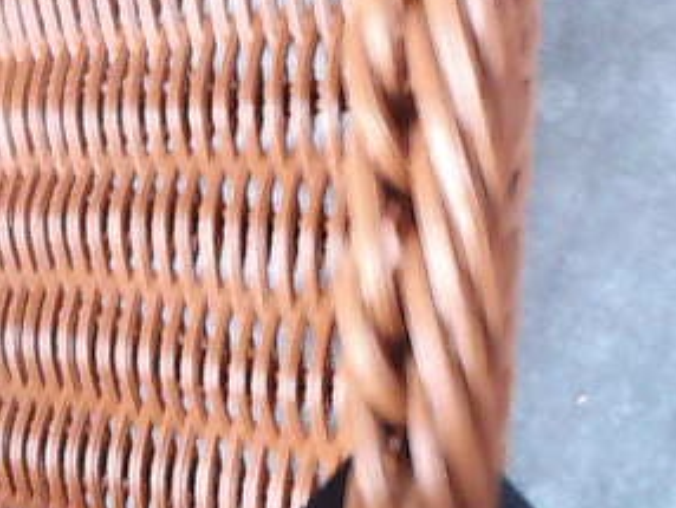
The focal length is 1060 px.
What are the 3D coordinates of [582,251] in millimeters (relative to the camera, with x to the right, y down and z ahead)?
(63, -1, 270)

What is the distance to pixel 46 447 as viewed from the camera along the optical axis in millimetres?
215

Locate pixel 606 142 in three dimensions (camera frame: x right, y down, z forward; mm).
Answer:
(69, -29, 271)

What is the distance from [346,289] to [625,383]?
0.581 feet

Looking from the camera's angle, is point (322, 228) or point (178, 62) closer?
point (322, 228)

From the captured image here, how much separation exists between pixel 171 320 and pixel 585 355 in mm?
116

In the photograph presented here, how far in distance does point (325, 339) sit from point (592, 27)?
0.15m

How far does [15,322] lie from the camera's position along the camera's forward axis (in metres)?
0.22

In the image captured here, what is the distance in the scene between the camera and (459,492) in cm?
9.3

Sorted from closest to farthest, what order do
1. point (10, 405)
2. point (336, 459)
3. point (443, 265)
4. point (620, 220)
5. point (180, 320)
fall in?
point (443, 265) < point (336, 459) < point (180, 320) < point (10, 405) < point (620, 220)

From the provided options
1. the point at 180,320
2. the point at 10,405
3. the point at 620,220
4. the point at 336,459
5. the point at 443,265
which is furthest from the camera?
the point at 620,220

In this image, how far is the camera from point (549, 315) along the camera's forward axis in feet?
0.89

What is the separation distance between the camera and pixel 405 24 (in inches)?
3.79

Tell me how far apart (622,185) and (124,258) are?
0.13 meters

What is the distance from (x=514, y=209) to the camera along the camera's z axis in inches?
3.79

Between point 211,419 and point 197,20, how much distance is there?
72 mm

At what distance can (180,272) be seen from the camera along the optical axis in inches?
7.64

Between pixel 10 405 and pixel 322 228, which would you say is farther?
pixel 10 405

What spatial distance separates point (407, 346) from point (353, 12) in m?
0.03

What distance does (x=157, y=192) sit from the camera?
0.653 feet

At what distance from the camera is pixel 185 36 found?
0.649 ft

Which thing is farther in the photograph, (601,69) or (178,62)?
(601,69)

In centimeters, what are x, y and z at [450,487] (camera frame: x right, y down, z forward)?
(1.0, 2.1, 9.3)
